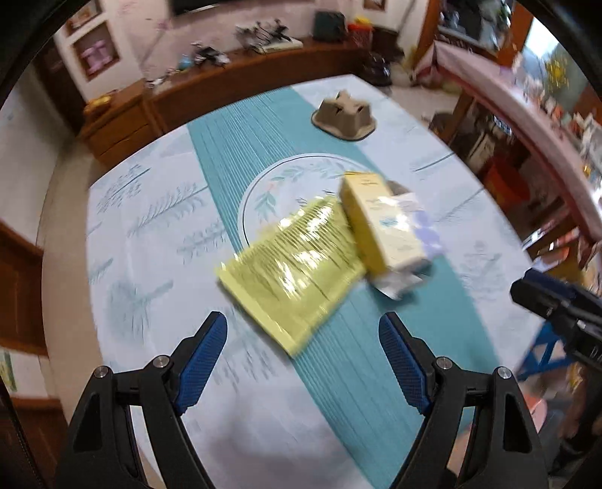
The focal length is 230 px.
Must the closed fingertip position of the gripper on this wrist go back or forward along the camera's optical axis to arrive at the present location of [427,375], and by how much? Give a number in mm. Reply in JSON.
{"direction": "back", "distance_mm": 65}

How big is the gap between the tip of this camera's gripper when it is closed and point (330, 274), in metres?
0.105

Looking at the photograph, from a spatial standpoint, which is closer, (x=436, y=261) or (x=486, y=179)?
(x=436, y=261)

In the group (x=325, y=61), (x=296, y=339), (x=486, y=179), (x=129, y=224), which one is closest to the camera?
(x=296, y=339)

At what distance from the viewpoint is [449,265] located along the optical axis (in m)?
0.253

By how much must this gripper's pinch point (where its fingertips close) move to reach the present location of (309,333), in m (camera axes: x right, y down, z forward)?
(0.009, 0.040, 0.081)

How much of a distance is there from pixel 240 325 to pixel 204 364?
0.485ft

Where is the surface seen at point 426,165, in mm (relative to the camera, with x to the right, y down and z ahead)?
(205, -145, 315)

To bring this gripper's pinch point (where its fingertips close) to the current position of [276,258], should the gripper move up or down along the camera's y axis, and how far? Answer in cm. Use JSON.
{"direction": "up", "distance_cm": 3.1}

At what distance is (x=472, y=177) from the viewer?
31.1 cm

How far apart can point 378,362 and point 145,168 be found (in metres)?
0.449

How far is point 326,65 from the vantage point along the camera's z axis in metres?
1.330

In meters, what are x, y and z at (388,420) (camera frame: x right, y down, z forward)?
(0.094, 0.177, 0.188)

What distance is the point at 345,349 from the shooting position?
0.721 ft

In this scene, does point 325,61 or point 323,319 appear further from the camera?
point 325,61

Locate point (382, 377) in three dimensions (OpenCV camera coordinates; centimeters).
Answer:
(8.6, 12.8, 20.7)

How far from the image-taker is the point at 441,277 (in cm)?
24.7

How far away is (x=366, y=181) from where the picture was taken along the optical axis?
0.237 metres

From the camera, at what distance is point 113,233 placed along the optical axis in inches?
10.68

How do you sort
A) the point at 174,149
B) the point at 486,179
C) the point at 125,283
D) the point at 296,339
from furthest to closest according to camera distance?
the point at 486,179, the point at 174,149, the point at 125,283, the point at 296,339

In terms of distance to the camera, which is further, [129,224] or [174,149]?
[174,149]

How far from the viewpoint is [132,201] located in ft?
0.959

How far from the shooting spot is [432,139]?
34.2 cm

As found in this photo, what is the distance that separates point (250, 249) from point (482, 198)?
1.237 ft

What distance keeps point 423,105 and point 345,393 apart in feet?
7.000

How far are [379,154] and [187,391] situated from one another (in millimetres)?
363

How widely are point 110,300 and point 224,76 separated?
1486 mm
